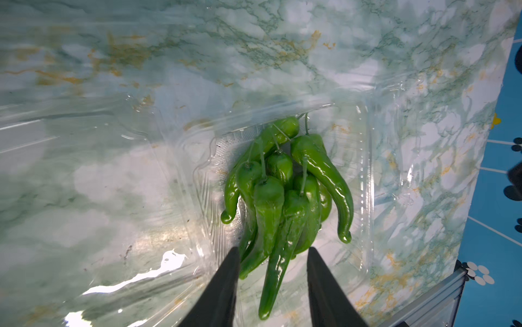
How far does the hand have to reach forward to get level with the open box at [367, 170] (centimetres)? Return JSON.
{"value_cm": 13.1}

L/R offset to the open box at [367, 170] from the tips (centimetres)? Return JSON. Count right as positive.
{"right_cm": 12.2}

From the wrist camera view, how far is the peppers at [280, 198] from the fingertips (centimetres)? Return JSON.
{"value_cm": 4.3}

